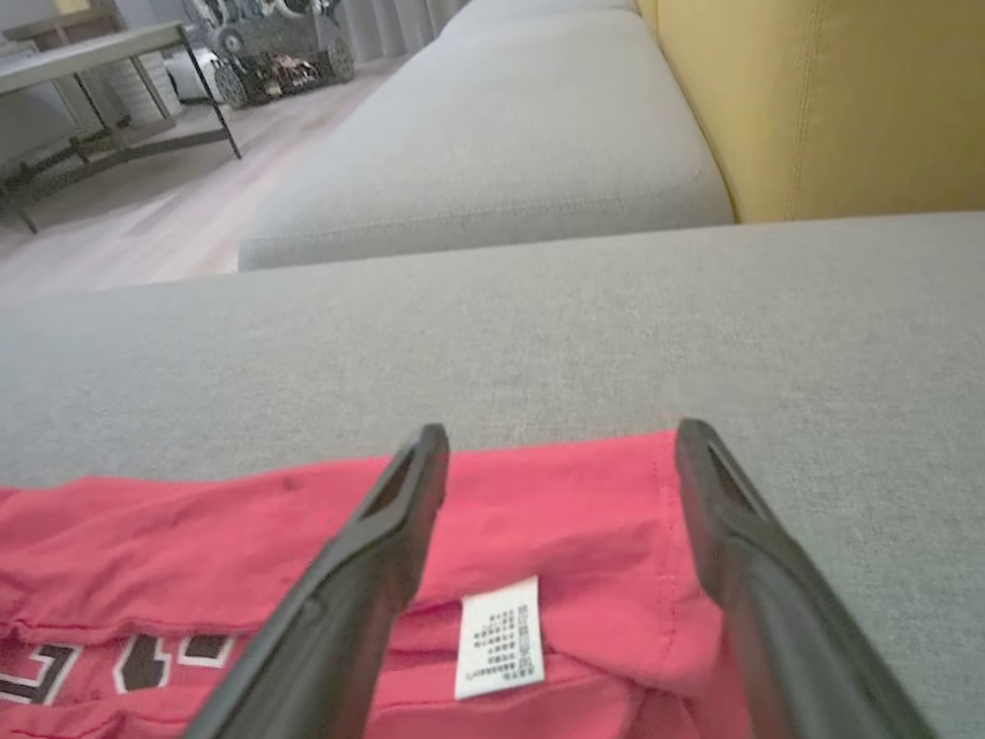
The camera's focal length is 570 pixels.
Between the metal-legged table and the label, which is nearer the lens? the label
